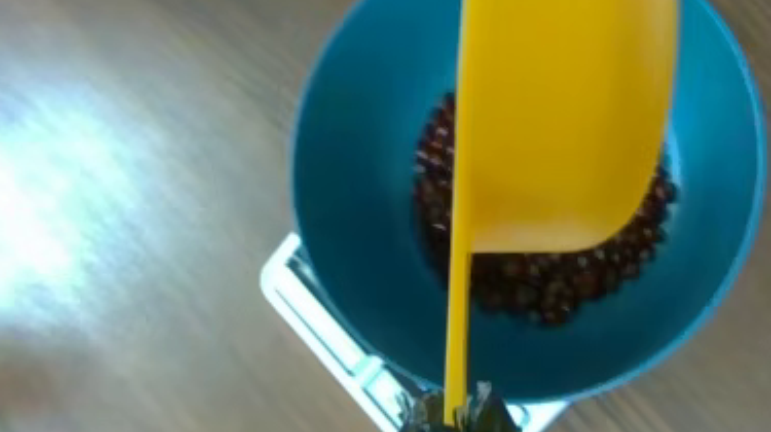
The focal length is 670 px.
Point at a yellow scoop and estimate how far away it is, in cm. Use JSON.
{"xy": [568, 1], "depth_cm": 9.2}
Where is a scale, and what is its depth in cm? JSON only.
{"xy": [381, 389], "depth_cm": 32.6}
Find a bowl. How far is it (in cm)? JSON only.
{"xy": [385, 70], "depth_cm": 28.5}
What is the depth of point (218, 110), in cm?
38.8
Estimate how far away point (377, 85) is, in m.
0.285
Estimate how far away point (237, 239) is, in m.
0.375
